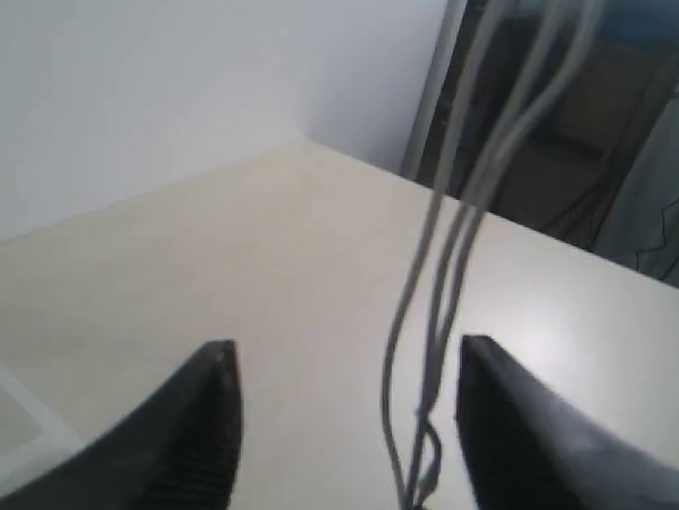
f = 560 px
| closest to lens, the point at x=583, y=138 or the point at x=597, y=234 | The point at x=597, y=234. |
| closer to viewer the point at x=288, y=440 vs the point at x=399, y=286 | The point at x=288, y=440. |
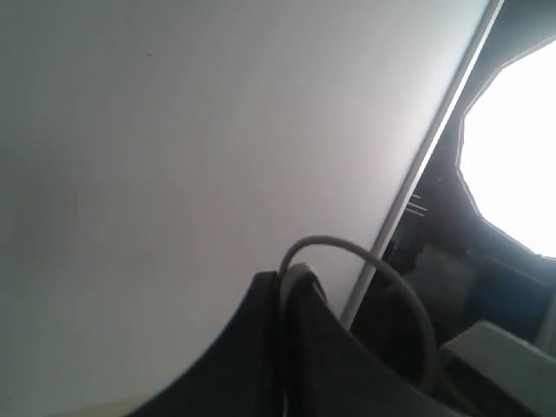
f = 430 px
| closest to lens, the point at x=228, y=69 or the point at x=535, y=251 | The point at x=228, y=69. |
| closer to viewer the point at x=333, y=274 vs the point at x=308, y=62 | The point at x=308, y=62. |
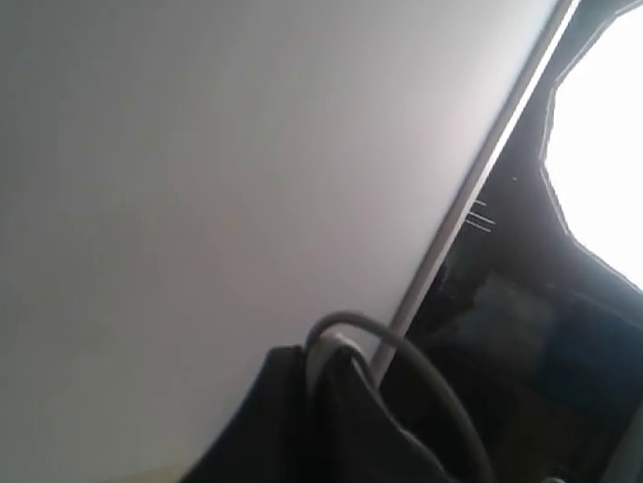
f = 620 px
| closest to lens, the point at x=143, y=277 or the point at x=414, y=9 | The point at x=143, y=277. |
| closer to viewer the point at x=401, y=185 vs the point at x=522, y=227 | The point at x=401, y=185. |
